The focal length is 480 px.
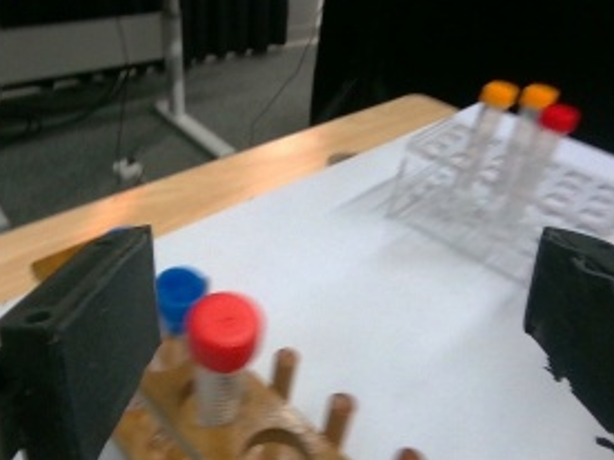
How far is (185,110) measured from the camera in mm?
1987

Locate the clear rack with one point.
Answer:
[512,196]

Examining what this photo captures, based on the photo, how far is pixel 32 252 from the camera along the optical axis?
1.191ft

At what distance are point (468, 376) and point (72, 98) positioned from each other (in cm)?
204.2

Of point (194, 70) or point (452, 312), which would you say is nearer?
point (452, 312)

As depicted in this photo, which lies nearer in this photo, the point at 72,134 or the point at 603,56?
the point at 603,56

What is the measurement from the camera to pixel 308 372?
28.1 cm

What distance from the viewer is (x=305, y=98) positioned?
221.7 cm

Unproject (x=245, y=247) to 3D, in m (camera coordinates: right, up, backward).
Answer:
(-0.046, -0.013, -0.363)

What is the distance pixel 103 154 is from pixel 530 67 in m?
1.32

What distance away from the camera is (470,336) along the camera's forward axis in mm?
318

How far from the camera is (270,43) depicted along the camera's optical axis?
103.52 inches

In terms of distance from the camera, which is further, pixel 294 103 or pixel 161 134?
pixel 294 103

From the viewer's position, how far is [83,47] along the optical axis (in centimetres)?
154.2

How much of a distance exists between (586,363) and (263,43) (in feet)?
8.83

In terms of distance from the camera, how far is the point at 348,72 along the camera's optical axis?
5.157 ft

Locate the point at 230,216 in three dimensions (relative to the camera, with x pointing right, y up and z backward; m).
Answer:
(-0.063, 0.011, -0.393)

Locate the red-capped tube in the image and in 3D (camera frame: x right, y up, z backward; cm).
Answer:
(225, 332), at (-2.2, -2.8, -12.9)

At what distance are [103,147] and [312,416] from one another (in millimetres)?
1627
